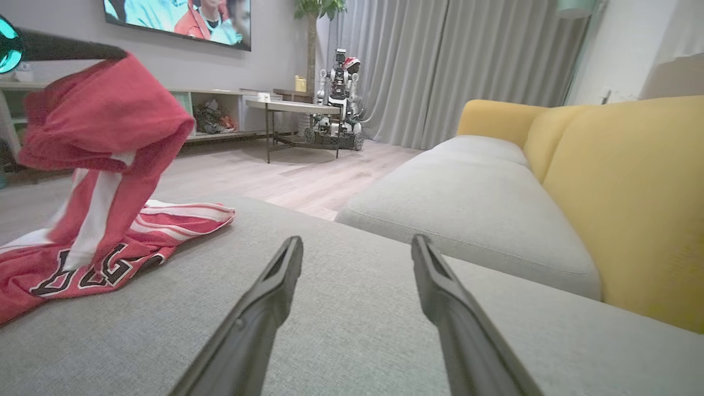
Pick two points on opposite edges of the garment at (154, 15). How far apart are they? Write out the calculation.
True size ≈ 36.8 cm
Opposite edges: (126, 15), (182, 15)
Apparent size = 182 − 126 = 56 px
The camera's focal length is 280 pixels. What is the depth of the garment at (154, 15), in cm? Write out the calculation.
Distance from the camera = focal length × true size ÷ apparent size = 280 × 36.8 ÷ 56 = 184.0 cm
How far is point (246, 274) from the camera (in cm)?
29.9
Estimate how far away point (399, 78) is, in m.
3.478
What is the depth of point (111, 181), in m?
0.268
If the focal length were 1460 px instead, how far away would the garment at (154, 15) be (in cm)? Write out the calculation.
Distance from the camera = focal length × true size ÷ apparent size = 1460 × 36.8 ÷ 56 = 959.4 cm
